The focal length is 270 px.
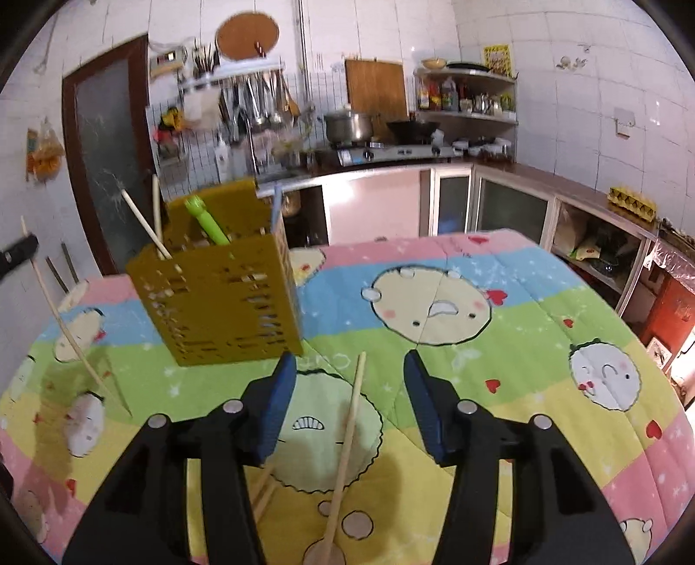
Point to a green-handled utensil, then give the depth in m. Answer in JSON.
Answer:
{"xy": [208, 221], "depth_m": 0.233}

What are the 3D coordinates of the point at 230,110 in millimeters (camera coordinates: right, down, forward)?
(-639, -945, 1118)

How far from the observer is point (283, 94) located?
1.19 meters

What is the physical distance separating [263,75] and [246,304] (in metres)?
1.51

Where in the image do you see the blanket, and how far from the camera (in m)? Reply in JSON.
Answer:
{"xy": [521, 326], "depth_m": 0.244}

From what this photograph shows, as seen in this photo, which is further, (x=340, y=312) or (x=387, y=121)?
(x=387, y=121)

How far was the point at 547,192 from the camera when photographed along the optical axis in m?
0.94

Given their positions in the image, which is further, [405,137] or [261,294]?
[405,137]

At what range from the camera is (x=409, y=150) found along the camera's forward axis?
1.21m

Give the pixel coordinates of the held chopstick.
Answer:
(63, 327)

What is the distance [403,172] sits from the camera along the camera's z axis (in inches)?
49.01

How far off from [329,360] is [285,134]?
1.46 meters

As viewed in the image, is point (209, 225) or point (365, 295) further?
point (365, 295)

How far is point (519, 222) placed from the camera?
117.9 cm

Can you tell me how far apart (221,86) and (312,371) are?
4.971 feet

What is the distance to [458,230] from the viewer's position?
1.53 meters

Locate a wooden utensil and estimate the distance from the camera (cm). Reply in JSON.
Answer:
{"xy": [347, 439], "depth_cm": 18.0}

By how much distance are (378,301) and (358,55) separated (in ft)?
5.77

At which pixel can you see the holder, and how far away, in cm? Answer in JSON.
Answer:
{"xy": [216, 304], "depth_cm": 21.8}

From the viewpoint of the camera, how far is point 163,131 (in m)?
0.93

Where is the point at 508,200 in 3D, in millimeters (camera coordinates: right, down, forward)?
(855, -455, 1193)

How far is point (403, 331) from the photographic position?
0.27 m
